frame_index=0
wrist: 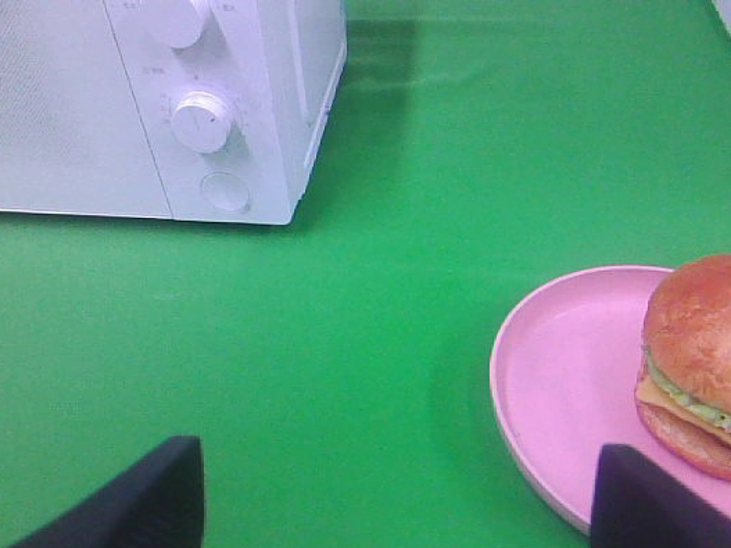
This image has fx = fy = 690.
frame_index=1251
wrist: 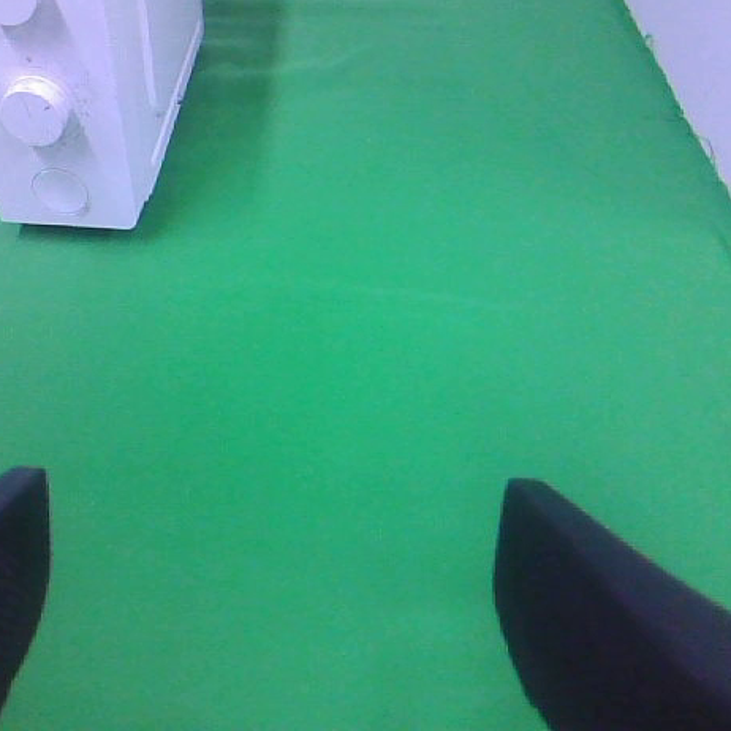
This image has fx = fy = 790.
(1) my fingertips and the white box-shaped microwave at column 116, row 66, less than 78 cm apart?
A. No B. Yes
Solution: B
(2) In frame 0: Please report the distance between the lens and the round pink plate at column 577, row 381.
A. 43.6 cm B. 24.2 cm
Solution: A
